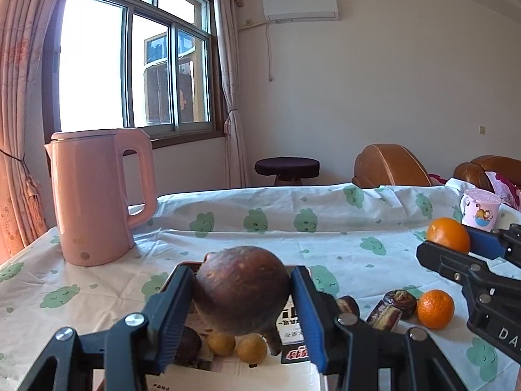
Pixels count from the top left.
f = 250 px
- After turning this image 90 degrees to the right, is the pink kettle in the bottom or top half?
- Top
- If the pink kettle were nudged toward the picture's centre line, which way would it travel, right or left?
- Right
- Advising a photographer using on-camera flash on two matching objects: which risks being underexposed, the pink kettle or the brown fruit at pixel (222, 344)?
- The pink kettle
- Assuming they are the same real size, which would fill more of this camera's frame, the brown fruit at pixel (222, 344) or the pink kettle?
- The brown fruit
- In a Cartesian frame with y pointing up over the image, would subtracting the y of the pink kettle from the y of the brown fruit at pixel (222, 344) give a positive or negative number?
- Negative
